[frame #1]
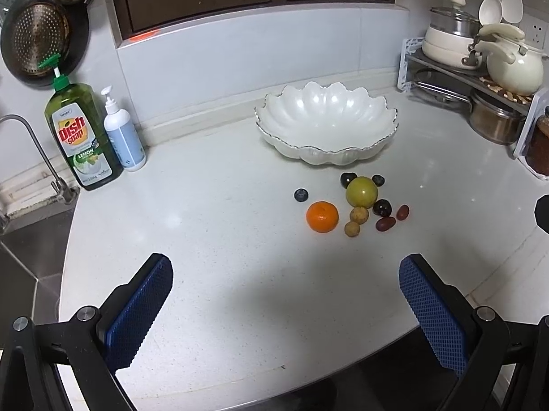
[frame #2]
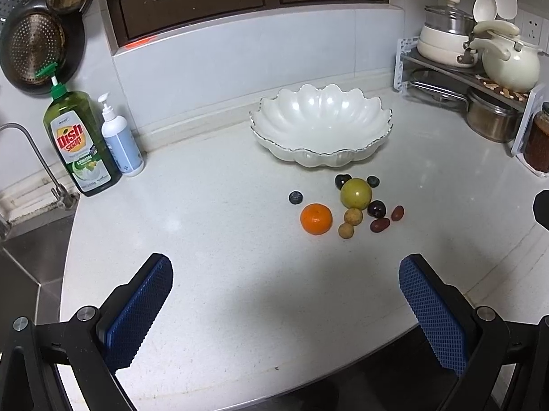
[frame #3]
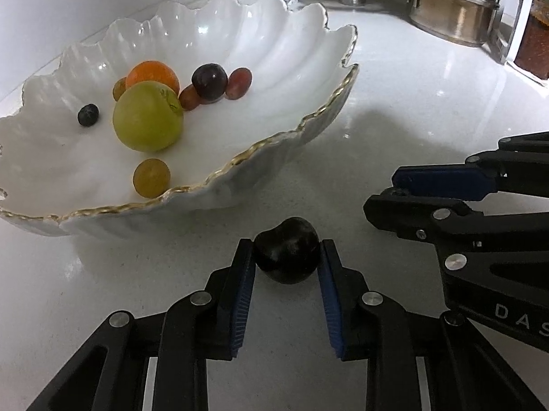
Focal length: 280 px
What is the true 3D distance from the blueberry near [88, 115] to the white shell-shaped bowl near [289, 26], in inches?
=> 7.9 inches.
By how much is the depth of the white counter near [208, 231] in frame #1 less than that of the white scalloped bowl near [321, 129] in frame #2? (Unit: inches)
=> 7.8 inches.
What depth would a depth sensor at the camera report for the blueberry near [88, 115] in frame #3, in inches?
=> 7.9 inches.
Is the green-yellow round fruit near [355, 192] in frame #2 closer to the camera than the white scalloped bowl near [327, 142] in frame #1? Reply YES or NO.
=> YES.
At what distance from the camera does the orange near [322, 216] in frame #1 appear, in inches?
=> 14.8 inches.
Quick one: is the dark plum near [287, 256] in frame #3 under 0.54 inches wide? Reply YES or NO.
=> NO.
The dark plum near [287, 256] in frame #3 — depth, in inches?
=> 4.3 inches.
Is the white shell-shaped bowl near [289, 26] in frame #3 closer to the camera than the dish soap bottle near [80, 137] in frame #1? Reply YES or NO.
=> YES.
